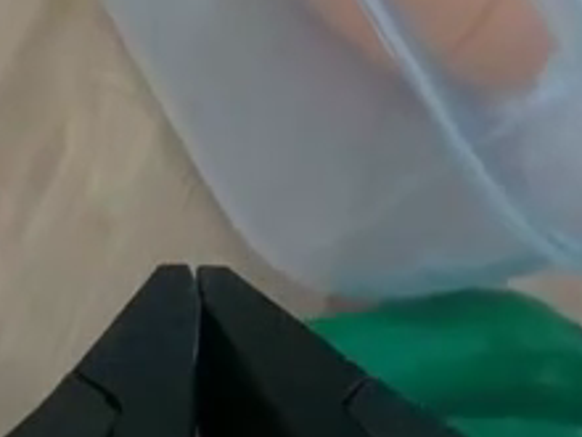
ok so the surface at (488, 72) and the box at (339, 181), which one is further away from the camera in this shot box at (339, 181)
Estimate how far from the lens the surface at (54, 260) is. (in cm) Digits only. 13.8
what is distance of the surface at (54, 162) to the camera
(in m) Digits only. 0.144
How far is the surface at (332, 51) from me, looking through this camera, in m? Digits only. 0.145
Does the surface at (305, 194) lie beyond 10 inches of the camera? No
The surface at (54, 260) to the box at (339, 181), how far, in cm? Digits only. 5.0
